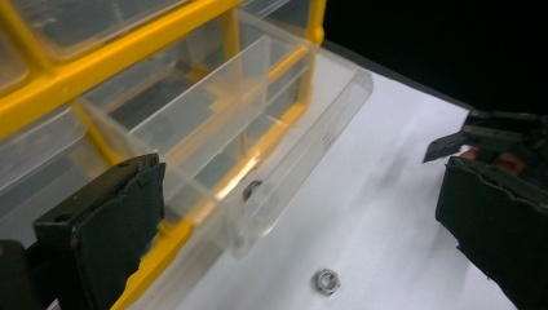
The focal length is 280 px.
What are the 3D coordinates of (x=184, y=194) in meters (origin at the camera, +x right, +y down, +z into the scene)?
(-0.042, 0.018, 0.132)

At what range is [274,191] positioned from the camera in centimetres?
11.9

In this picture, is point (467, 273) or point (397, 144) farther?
point (397, 144)

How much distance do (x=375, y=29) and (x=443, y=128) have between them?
3.242 ft

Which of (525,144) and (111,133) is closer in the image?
(111,133)

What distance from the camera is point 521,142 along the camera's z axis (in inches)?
9.81

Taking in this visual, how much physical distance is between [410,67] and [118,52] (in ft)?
4.418

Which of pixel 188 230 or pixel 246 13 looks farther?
pixel 188 230

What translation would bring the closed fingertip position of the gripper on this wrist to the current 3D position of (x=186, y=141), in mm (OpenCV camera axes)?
(-64, -16, 62)

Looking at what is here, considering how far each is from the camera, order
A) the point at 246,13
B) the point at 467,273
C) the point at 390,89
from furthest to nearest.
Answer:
the point at 390,89 → the point at 467,273 → the point at 246,13

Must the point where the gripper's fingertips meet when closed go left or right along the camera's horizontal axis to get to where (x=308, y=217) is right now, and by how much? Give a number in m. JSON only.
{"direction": "right", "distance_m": 0.029}

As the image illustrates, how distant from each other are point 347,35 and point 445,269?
4.124 ft

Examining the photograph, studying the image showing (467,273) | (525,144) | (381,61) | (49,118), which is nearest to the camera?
(49,118)

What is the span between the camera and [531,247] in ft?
0.204

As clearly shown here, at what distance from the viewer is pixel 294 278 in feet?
0.918

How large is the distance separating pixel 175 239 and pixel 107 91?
0.164 meters

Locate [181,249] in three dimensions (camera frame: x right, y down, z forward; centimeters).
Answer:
(-9.6, 9.8, 29.0)

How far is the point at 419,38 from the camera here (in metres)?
1.143

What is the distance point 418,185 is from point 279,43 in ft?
0.866

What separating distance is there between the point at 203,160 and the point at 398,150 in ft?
0.929

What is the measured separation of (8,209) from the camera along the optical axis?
0.138 metres

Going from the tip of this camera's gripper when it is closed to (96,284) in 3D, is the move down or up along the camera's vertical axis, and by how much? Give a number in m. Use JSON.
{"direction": "down", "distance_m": 0.020}

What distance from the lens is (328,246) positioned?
0.301 metres

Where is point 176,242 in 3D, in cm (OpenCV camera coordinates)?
(-9.4, 8.4, 27.1)

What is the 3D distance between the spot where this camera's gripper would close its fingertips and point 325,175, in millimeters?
247

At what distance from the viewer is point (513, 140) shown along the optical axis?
25.1 cm

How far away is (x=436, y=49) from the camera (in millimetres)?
1133
